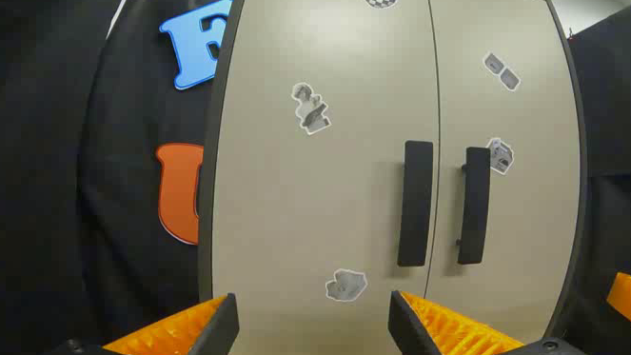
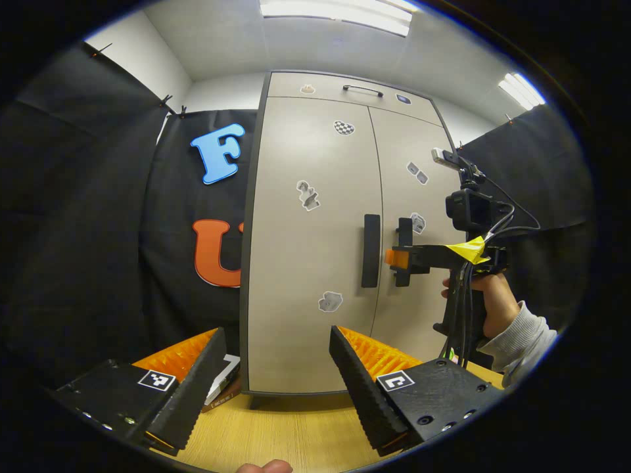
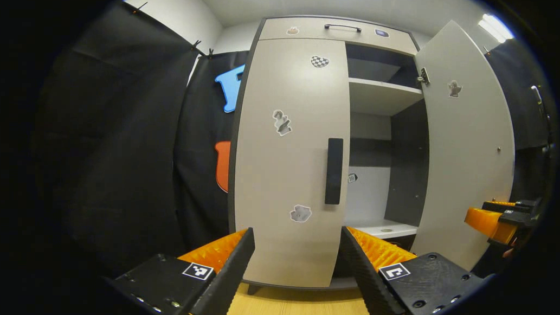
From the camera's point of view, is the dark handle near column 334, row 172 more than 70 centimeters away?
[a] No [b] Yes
[a] No
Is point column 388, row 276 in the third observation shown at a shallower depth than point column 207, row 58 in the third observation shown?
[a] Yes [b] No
[a] Yes
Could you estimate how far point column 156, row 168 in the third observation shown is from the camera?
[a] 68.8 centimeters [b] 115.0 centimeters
[a] 68.8 centimeters
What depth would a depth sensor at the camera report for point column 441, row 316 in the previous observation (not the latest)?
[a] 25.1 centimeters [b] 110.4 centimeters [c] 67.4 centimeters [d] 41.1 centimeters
[d] 41.1 centimeters
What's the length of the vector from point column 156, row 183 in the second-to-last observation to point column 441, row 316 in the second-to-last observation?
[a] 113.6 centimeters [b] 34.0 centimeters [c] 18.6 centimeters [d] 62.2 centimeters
[a] 113.6 centimeters
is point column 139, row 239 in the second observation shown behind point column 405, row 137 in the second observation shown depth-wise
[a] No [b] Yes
[b] Yes
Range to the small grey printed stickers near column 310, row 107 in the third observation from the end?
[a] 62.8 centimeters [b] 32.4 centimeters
[b] 32.4 centimeters
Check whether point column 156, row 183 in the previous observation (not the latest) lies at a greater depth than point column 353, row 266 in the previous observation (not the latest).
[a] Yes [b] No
[a] Yes
